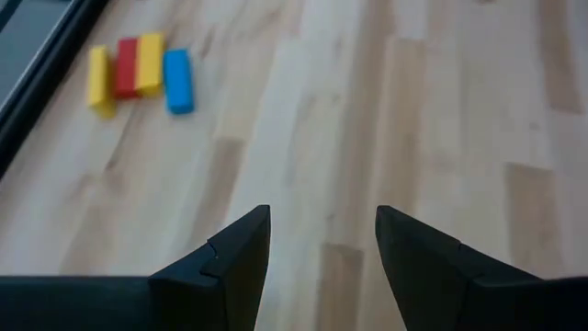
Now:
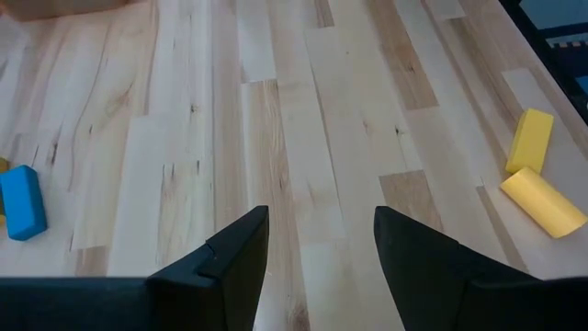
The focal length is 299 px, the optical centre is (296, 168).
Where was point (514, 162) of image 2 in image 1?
out of view
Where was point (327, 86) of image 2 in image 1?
[473, 63]
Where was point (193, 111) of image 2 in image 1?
[338, 47]
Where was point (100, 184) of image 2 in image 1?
[244, 88]
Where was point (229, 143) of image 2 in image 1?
[368, 88]
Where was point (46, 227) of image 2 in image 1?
[194, 110]
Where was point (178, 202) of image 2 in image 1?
[313, 126]
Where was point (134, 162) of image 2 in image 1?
[278, 77]
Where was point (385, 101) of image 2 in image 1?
[529, 94]
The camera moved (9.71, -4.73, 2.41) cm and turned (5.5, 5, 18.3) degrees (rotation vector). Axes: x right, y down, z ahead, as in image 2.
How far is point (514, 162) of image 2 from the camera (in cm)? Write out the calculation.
Match in image 1: out of view, so can't triangulate
Estimated depth ~ 28.0 cm
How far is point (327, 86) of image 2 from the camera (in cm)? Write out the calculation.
Match in image 1: (473, 63)
Lens distortion: small
Without the rotation = (473, 63) rotated by (-5.5, -5, -18.3) degrees = (401, 55)
Shift in x = 401 - 327 = 74 px
Pixels from centre = 401 - 296 = 105 px
Depth = (focal length * move right - pixels from centre * move ahead) / shift = (299 * 9.71 - 105 * 2.41) / 74 = (2903.29 - 253.05) / 74 = 2650.24 / 74 = 35.8 cm
